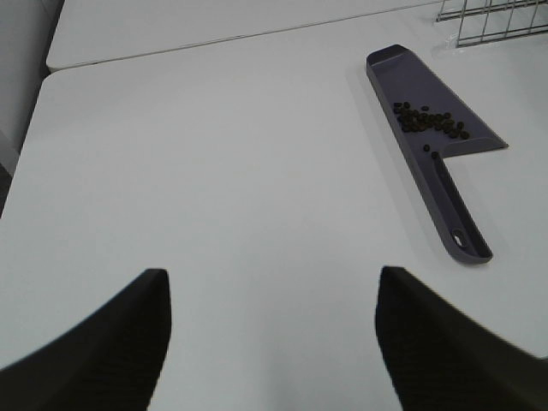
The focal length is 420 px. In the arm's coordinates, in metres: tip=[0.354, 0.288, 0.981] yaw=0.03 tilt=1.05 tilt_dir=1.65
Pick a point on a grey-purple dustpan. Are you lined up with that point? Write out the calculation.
Grey-purple dustpan: at (445, 183)
Going straight down, the gripper lands: below the picture
Gap right in the picture ≈ 0.167 m
Gap up in the picture ≈ 0.232 m
Picture right, in the arm's axes = (cos(yaw), sin(yaw)) = (cos(0.03), sin(0.03)) = (1.000, 0.030)
Picture up, in the arm's axes = (-sin(yaw), cos(yaw)) = (-0.030, 1.000)
Move = gap right × picture right + gap up × picture up = 0.167 × (1.000, 0.030) + 0.232 × (-0.030, 1.000) = (0.160, 0.237) m
Target = tip + move = (0.354, 0.288) + (0.160, 0.237) = (0.514, 0.525) m
Distance to move = √(0.160² + 0.237²) = 0.286 m
Lined up (within 0.02 m)? 0.286 ≥ 0.02, so no
